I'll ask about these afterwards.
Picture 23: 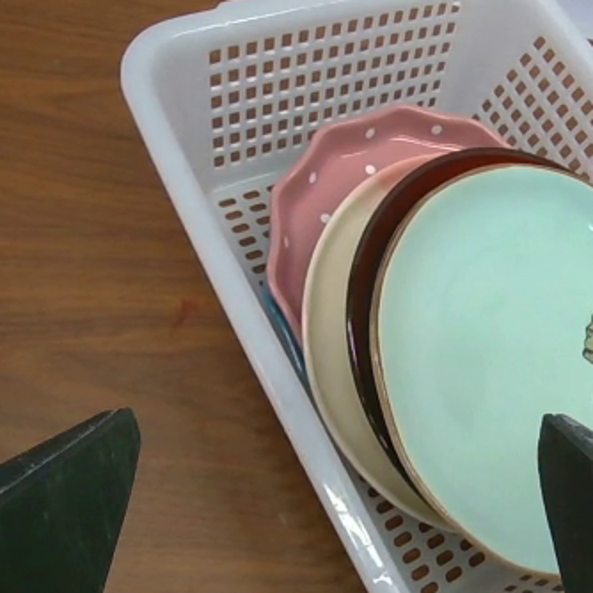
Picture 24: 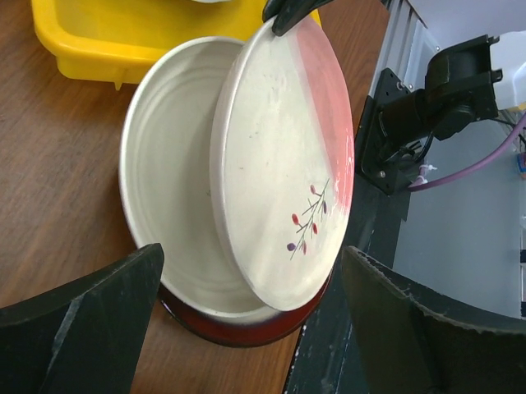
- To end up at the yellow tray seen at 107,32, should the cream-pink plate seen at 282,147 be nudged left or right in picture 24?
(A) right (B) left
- B
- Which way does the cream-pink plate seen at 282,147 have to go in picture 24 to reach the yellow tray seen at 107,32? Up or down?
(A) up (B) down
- A
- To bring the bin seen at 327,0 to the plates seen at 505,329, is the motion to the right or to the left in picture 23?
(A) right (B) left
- A
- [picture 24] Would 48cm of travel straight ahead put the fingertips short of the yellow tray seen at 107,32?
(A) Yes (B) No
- B
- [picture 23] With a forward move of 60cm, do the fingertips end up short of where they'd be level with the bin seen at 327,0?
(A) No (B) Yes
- A
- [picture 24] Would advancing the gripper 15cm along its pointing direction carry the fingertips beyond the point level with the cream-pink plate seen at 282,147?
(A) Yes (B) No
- A
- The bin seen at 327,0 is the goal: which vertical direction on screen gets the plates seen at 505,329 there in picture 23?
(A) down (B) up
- B
